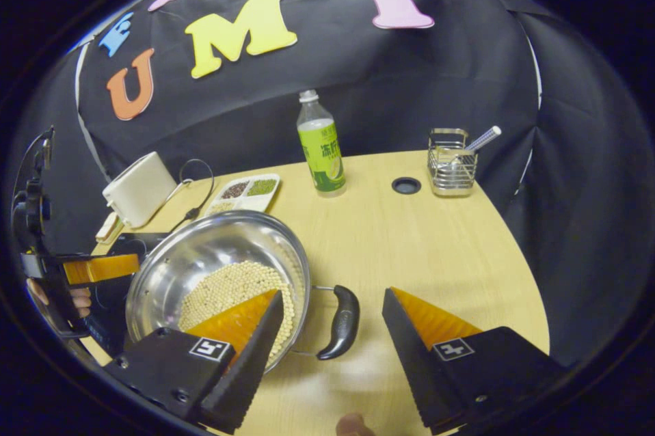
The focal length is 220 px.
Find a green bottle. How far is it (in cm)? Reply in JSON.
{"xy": [316, 124], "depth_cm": 33.1}
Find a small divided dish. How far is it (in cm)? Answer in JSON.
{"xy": [249, 192], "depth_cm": 48.1}
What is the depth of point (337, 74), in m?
0.507
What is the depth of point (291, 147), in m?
0.677
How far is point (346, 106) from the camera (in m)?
0.574
